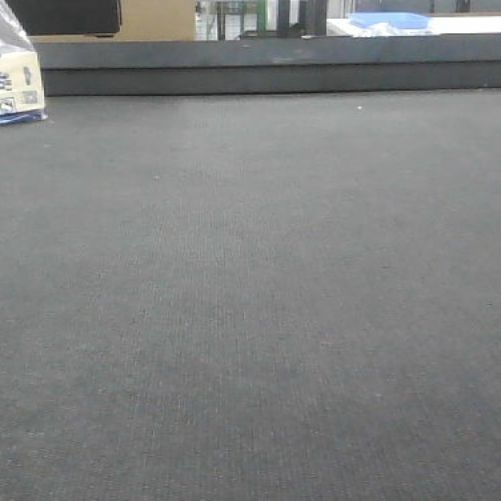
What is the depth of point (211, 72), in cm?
99.3
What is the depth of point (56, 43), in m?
1.008
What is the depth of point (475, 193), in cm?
57.4
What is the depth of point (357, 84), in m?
0.990
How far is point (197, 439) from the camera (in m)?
0.284
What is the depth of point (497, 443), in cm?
27.7
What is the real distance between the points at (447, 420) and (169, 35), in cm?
85.5
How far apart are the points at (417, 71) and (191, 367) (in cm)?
79.5
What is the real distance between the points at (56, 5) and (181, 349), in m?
0.809
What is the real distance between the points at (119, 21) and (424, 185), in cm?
61.1
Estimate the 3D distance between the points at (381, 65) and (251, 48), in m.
0.197
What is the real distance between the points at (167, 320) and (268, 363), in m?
0.073
